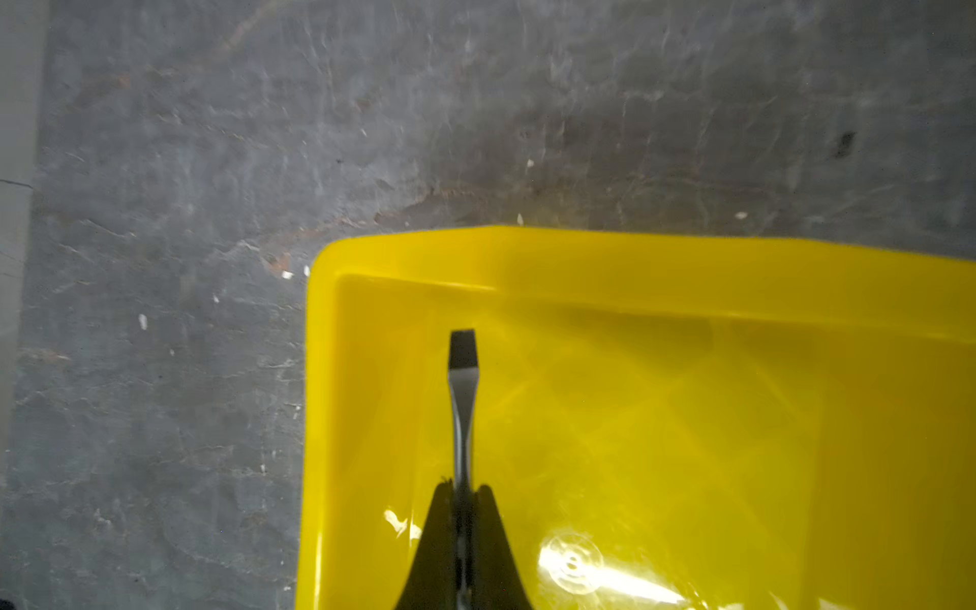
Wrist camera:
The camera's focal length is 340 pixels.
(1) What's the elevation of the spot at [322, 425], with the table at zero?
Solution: 7.5 cm.
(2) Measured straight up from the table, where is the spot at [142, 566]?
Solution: 0.0 cm.
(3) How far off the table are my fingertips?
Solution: 7.4 cm.
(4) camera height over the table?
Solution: 16.1 cm.
